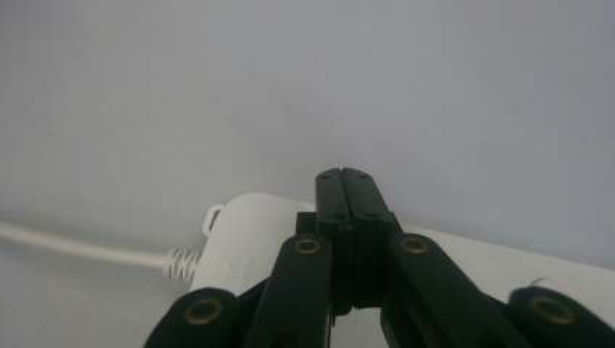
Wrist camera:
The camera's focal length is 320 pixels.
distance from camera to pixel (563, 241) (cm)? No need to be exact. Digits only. 16
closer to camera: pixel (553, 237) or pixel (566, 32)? pixel (553, 237)
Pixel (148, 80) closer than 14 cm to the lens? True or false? false
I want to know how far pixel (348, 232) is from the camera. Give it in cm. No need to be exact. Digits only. 7
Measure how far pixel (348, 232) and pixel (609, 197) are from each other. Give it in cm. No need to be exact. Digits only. 18
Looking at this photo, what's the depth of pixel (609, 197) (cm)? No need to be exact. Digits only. 17
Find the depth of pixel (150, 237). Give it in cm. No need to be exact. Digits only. 15
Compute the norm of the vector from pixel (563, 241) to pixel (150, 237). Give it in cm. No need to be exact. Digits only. 21
